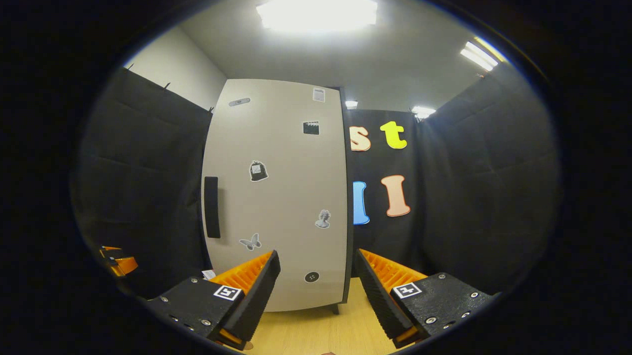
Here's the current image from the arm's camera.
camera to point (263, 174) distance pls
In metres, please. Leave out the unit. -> 0.105
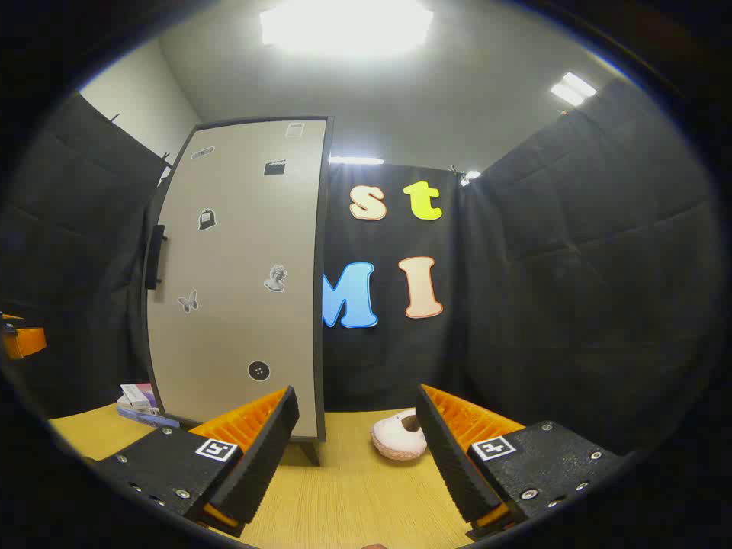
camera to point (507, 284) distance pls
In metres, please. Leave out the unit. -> 0.808
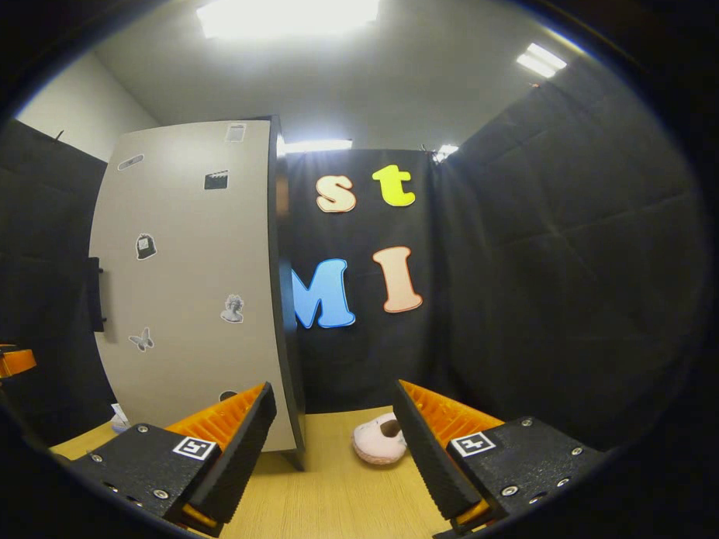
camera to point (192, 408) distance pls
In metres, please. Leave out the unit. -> 0.092
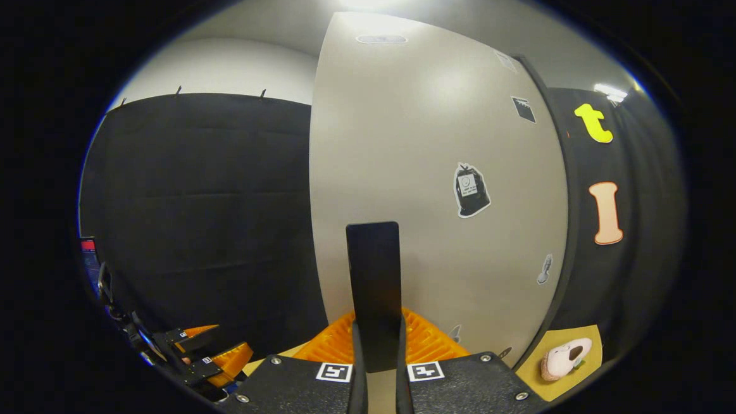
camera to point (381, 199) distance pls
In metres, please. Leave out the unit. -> 0.151
